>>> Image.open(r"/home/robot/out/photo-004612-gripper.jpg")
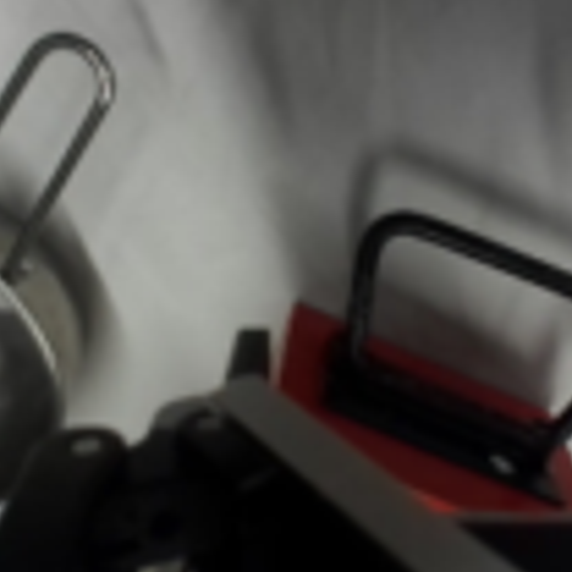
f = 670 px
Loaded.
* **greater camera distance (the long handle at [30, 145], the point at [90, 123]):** long handle at [30, 145]
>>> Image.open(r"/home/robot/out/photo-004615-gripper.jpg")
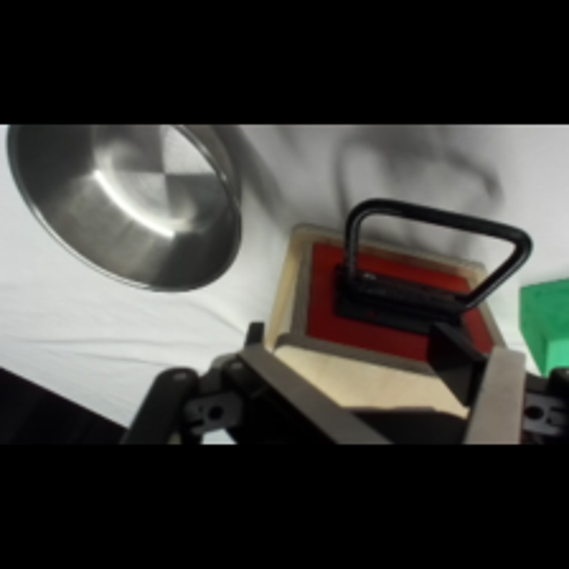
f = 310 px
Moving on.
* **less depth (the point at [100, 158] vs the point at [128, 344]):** point at [100, 158]
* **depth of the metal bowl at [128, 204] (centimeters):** 23.2
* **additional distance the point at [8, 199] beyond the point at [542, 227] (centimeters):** 4.3
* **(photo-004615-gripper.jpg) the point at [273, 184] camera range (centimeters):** 20.8
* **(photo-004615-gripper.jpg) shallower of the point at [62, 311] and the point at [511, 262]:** point at [511, 262]
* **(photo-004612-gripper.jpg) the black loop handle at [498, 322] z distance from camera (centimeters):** 26.1
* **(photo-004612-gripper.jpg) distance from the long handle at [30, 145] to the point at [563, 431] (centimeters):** 22.1
